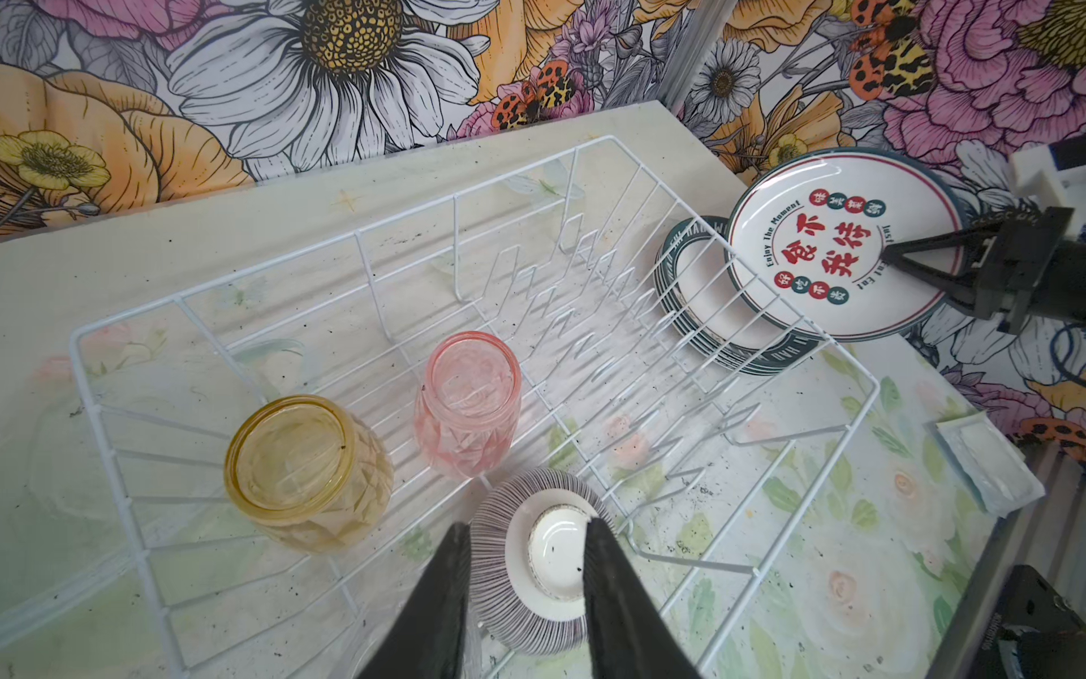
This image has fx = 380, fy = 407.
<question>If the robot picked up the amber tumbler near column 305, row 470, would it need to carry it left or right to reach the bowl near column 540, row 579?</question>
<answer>right</answer>
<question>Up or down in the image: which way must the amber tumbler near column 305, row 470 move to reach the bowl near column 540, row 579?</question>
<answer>down</answer>
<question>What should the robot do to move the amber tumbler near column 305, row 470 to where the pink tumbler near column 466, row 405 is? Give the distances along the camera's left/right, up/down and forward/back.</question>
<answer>7.8 cm right; 2.5 cm up; 3.4 cm forward</answer>
